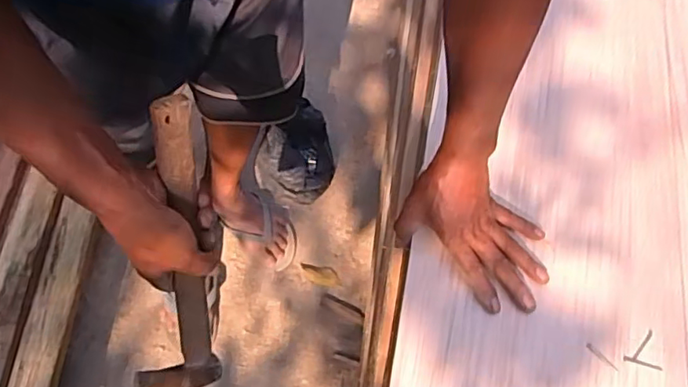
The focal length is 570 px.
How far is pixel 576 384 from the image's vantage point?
562mm

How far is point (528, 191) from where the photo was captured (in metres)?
0.67

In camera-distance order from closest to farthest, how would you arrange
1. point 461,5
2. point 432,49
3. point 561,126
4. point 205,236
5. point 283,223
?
point 461,5 < point 205,236 < point 561,126 < point 432,49 < point 283,223

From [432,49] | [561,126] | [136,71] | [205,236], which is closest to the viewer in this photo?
[205,236]

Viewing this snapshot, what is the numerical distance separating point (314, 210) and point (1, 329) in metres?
0.63

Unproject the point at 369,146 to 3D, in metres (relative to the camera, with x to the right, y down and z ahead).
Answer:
(0.059, -0.108, 1.326)

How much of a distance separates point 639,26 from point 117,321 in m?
1.03

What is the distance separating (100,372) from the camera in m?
1.05

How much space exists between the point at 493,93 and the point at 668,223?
31.1 centimetres

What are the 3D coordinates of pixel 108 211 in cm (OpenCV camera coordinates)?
(-18.7, 1.5, 44.2)

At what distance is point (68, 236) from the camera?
0.99m

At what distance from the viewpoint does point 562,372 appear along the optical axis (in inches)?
22.32

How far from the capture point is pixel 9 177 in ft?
3.33

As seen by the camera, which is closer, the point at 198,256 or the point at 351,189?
the point at 198,256

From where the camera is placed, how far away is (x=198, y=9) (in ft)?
2.11

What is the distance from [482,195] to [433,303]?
0.416ft

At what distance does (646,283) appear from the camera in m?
0.63

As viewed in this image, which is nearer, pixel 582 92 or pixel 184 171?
pixel 184 171

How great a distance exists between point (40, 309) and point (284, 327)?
1.465 feet

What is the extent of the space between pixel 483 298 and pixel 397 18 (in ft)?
3.46

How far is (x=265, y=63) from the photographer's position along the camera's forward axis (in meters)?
0.79

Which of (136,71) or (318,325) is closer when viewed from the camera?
(136,71)

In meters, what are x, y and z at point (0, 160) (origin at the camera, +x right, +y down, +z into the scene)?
(-0.631, -0.059, 1.022)
